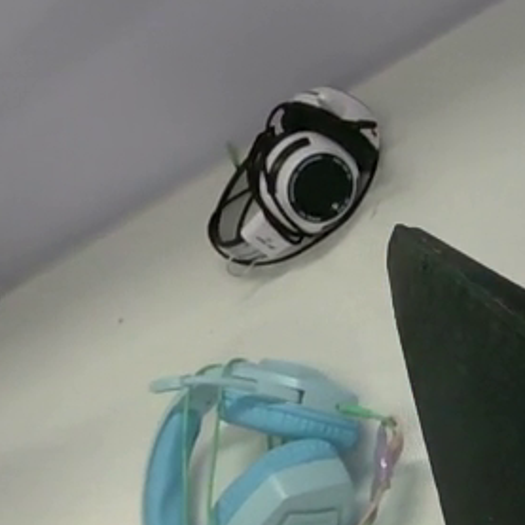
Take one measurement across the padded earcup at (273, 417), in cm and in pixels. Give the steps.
Physical span ≈ 9.8 cm
Edge pixels: (223, 407), (358, 436)
Span in pixels = √((358 - 223)² + (436 - 407)²) = 138 px
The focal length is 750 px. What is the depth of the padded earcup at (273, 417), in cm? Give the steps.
Depth = focal length × physical span / span in pixels = 750 × 9.8 / 138 = 53.3 cm
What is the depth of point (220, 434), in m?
0.66
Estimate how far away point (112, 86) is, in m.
0.88
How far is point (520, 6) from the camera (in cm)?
73.2
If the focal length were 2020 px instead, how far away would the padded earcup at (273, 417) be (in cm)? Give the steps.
Depth = focal length × physical span / span in pixels = 2020 × 9.8 / 138 = 143.4 cm
